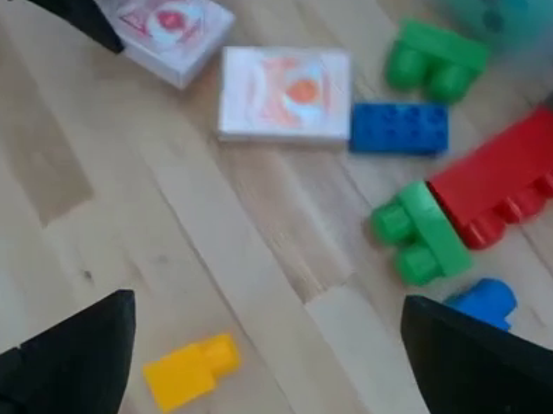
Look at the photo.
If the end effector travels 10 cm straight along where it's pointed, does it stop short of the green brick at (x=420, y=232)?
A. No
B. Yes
B. Yes
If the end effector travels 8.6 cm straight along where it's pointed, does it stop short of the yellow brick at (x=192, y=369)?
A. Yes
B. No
A. Yes
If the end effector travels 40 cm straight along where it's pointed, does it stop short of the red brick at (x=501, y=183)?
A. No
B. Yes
A. No
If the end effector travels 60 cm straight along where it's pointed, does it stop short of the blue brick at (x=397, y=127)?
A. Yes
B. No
B. No
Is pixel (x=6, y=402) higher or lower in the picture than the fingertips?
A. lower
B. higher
A. lower
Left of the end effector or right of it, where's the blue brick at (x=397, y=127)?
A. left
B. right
B. right
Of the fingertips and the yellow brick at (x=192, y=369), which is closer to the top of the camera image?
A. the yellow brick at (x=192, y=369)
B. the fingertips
B. the fingertips
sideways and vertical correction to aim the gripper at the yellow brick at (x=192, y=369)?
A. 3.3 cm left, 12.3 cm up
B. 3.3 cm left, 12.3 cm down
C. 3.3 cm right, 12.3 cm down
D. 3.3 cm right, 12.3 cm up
B. 3.3 cm left, 12.3 cm down
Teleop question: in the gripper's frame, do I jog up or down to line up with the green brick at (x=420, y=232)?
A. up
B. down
B. down
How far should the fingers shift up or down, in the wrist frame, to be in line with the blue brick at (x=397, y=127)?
1.4 cm up
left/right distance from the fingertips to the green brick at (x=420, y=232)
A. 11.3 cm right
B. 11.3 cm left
A. 11.3 cm right
